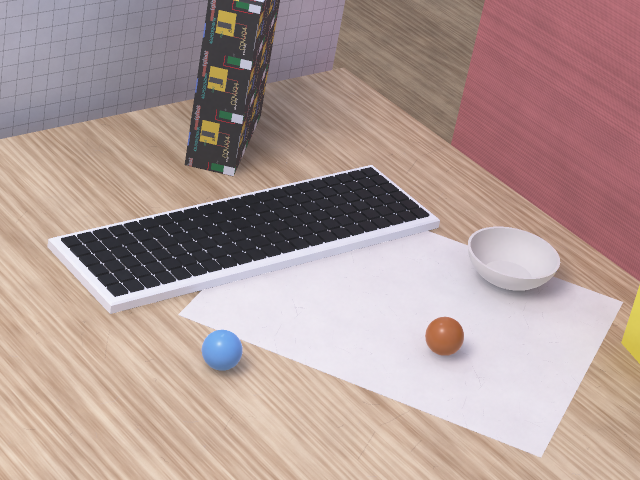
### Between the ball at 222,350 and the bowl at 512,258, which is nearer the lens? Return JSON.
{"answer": "ball"}

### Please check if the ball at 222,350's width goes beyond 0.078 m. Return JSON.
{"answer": false}

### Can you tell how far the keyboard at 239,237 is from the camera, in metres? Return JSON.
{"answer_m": 1.87}

